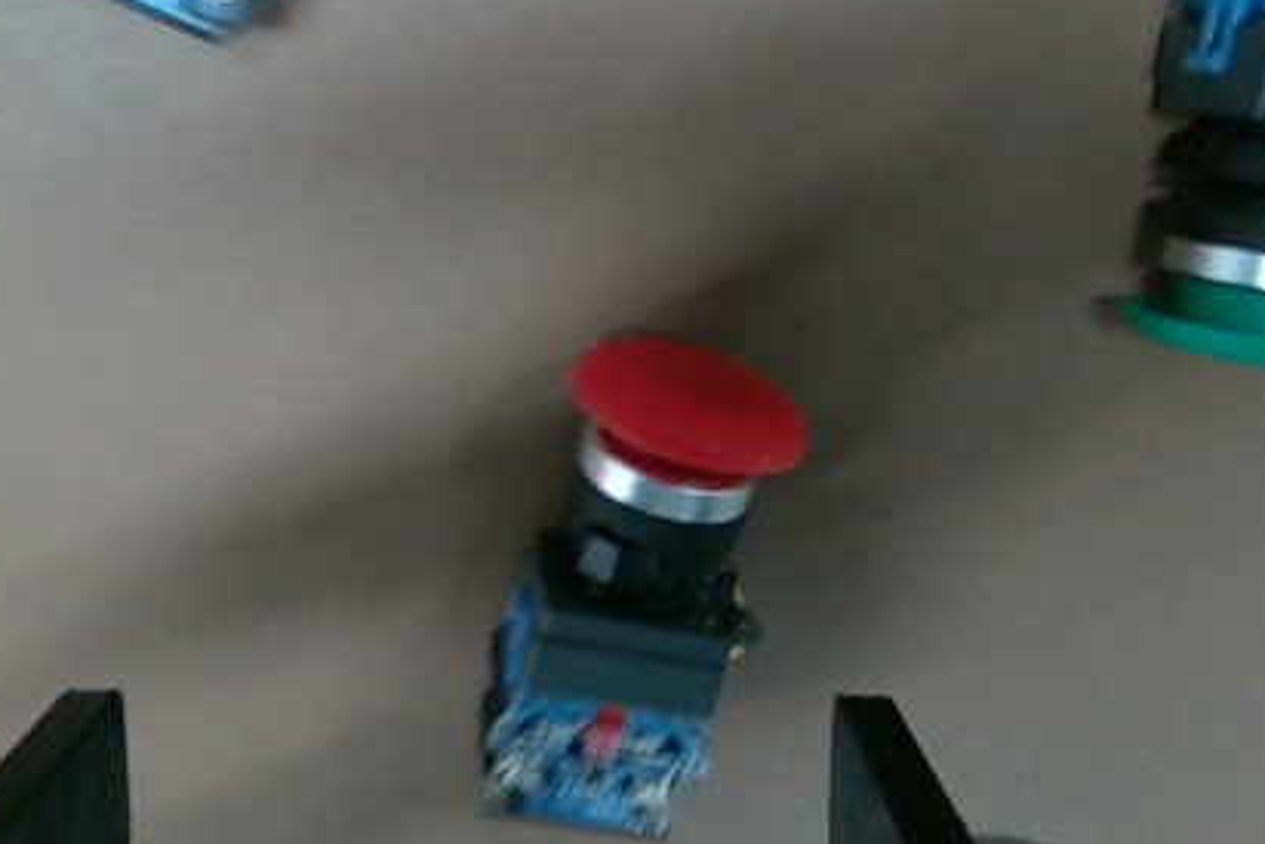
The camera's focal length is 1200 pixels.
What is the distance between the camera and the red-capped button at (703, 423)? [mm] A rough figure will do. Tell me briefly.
Roughly 181 mm.
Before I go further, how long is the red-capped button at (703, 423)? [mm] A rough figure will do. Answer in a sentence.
It measures roughly 38 mm.
